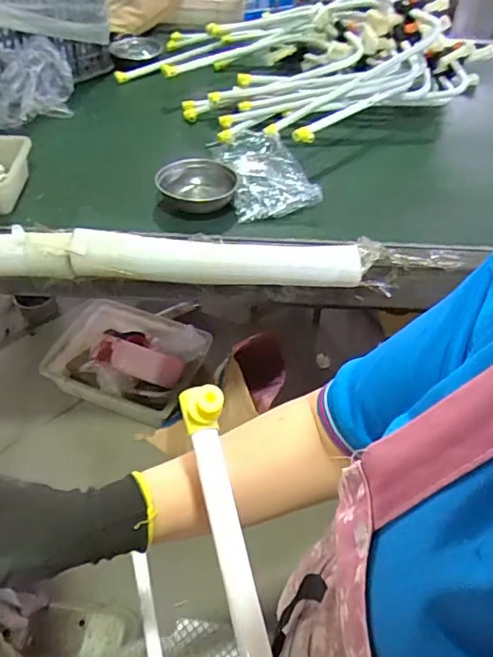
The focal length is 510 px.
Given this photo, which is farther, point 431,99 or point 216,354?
point 216,354

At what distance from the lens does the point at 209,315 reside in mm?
1883

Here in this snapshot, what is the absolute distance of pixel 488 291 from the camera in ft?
0.864

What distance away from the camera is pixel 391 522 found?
0.726ft

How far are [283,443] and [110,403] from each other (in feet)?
4.555

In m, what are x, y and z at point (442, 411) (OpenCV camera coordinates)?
(0.087, 0.037, 0.227)

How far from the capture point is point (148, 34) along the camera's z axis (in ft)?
5.716

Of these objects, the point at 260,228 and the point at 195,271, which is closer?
the point at 195,271

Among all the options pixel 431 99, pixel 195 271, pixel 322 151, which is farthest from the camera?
pixel 431 99

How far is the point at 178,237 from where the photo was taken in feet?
2.986

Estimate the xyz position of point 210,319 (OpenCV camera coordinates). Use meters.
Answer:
(-0.132, -0.032, 1.883)

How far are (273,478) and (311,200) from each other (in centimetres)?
74.5

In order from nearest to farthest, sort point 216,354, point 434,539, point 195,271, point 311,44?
point 434,539, point 195,271, point 311,44, point 216,354

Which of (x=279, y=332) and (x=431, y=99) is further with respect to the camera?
(x=279, y=332)

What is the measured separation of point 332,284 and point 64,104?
33.36 inches

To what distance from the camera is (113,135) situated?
4.406 feet

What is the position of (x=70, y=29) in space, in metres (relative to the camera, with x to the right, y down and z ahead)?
(-0.426, -0.722, 1.234)

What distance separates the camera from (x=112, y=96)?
140.0 cm

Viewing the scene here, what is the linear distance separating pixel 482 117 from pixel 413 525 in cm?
142.3

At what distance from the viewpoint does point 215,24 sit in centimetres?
165.7

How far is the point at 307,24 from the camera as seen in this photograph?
4.885 feet

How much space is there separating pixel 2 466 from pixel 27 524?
1342 millimetres

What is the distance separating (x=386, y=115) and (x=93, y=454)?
4.174 ft
